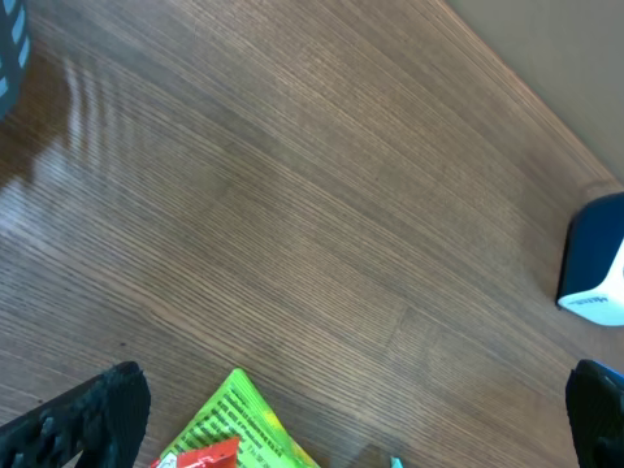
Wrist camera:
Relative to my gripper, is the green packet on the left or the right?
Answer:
left
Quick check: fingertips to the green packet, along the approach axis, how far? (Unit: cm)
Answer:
10
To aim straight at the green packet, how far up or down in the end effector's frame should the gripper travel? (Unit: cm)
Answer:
down 12
